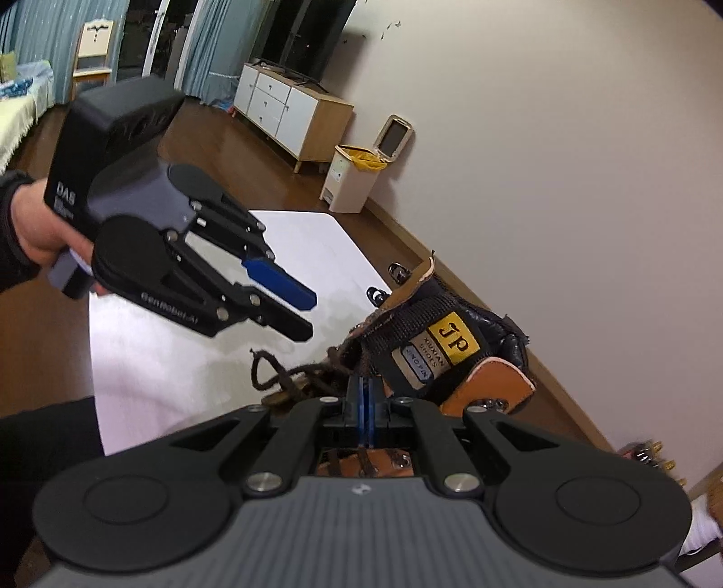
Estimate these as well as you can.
Which is farther out, pixel column 614, row 215 or pixel column 318, row 93?
pixel column 318, row 93
Depth estimate for pixel column 291, row 94, please. In centimeters, please. No need to be exact.
198
Which has the larger depth value, pixel column 256, row 116 or pixel column 541, row 328?
pixel column 256, row 116
Please tell me the depth of pixel column 332, row 193 as seen from the camera. In centimeters, please. No need to be exact.
202
How far does the camera sit from pixel column 317, row 138, in centimeters? No need to be exact.
209
From pixel column 541, row 328, how far is pixel column 614, row 215, in centimeters? No need to be exact.
70
